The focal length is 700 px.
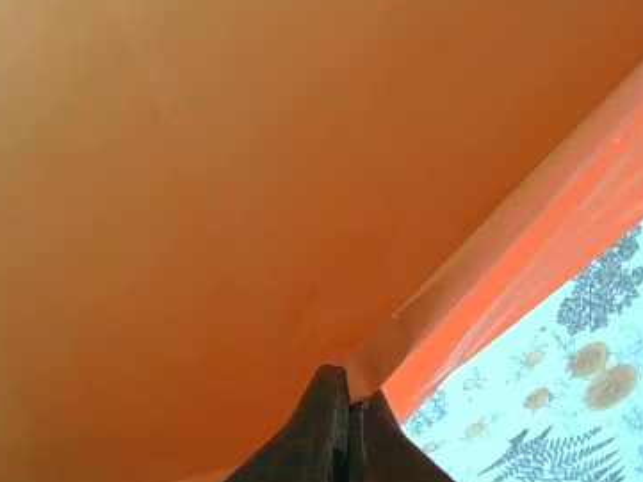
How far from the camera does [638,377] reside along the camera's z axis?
443mm

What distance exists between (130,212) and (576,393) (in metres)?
0.30

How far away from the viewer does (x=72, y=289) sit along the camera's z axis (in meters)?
0.29

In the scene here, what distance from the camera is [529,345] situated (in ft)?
1.29

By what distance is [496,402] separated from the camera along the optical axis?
0.41m

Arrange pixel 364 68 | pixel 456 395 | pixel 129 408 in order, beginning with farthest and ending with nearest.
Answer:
pixel 456 395
pixel 129 408
pixel 364 68

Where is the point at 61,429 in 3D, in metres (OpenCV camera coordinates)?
(-0.121, 0.088, 0.322)

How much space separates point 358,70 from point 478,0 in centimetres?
5.3

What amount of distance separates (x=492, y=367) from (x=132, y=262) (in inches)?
8.42

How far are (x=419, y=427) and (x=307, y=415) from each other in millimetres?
310

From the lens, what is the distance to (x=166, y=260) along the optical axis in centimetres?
29.2

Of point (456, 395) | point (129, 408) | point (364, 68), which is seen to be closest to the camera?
point (364, 68)

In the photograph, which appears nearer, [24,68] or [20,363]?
[24,68]

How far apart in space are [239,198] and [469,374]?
184mm

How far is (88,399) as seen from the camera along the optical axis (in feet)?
1.04

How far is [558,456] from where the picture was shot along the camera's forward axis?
0.47 m

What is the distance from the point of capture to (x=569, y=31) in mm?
287

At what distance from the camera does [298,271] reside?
311 millimetres

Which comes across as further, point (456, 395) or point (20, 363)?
point (456, 395)

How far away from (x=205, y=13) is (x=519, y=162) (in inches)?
5.90

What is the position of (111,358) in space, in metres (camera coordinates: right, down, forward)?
(-0.093, 0.053, 0.309)

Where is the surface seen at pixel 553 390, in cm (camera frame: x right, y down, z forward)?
(14.4, 9.3, 42.3)

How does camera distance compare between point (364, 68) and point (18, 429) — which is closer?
point (364, 68)
